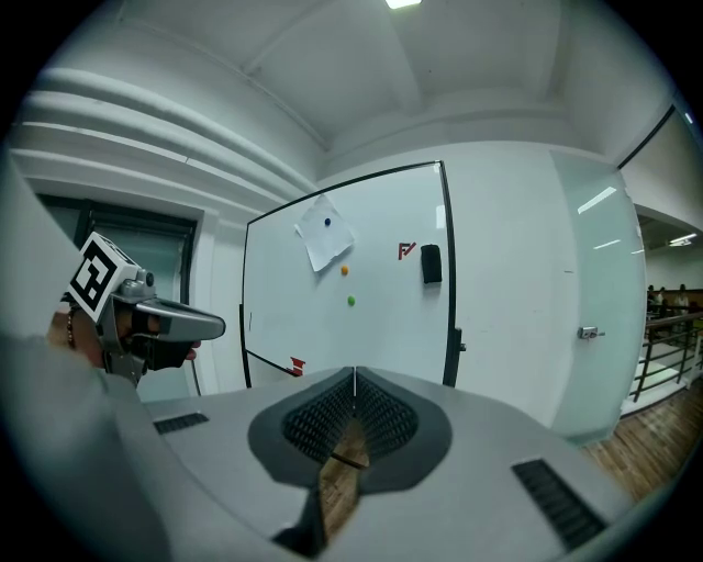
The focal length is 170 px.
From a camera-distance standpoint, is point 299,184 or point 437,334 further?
point 299,184

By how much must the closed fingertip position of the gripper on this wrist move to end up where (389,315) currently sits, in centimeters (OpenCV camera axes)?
(12.6, 5.6, 43.7)

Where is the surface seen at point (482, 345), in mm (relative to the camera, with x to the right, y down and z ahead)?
(869, 418, 915)

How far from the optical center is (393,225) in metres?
0.550

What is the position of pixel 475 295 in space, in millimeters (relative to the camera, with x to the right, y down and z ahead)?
(816, 85, 972)

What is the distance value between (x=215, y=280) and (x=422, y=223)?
132.4 cm

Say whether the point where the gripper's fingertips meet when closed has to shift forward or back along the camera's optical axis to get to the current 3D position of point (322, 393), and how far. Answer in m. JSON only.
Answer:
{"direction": "back", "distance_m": 0.034}

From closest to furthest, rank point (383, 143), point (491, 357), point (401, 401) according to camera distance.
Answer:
point (401, 401) < point (491, 357) < point (383, 143)

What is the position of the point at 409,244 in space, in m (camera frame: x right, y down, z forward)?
(0.182, -0.129, 0.523)

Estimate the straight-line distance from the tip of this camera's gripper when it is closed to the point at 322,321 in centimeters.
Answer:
59.1

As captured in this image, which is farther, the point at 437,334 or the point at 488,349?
the point at 488,349

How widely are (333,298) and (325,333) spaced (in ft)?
0.498

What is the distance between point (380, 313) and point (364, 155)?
1811 mm

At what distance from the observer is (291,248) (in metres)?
0.786

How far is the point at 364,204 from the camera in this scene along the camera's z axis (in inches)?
23.94

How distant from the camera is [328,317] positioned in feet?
2.162

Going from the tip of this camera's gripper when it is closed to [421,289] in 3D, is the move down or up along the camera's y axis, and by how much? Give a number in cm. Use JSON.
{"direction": "up", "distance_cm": 3.4}

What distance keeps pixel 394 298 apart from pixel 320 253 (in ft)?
1.169

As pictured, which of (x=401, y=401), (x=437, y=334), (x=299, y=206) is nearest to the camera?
(x=401, y=401)

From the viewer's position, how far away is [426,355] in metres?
0.477

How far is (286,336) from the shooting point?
0.782 meters

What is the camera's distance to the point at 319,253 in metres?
0.682

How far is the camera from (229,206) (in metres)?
1.047

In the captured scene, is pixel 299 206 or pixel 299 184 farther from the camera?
pixel 299 184

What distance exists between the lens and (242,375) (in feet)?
3.608

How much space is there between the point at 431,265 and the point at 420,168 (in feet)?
1.202

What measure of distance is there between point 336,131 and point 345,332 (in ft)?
8.282
